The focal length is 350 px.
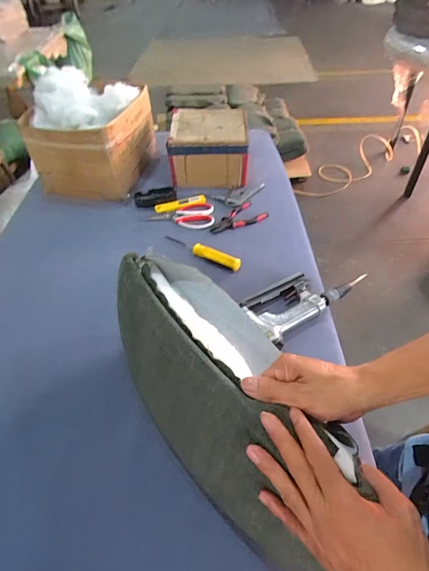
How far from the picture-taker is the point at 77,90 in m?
0.902

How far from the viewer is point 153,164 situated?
1115 mm

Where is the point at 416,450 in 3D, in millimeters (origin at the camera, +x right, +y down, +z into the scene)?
(253, 208, 437)

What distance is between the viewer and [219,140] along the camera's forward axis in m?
0.926

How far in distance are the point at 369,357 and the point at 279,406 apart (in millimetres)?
1330

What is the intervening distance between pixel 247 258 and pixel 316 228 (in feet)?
4.736

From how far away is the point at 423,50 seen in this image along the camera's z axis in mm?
1695

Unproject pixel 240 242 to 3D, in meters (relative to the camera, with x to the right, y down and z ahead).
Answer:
(0.059, -0.098, 0.798)

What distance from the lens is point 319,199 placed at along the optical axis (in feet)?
7.459

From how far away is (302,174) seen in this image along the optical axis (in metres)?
2.352

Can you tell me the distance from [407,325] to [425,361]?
1436mm

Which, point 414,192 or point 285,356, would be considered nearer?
point 285,356

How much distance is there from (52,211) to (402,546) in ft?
3.179

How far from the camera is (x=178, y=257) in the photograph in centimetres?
79.3

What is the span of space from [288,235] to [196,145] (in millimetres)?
349

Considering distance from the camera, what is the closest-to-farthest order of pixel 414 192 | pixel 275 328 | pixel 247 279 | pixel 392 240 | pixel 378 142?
pixel 275 328 → pixel 247 279 → pixel 392 240 → pixel 414 192 → pixel 378 142

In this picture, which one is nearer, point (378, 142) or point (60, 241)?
point (60, 241)

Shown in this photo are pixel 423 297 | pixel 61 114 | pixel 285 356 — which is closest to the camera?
pixel 285 356

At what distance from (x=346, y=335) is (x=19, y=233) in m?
1.356

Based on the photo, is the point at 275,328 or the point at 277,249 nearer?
the point at 275,328

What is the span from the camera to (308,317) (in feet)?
2.141

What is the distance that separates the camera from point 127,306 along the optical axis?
49.7 cm

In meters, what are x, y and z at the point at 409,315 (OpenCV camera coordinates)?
(0.907, 0.140, 1.619)
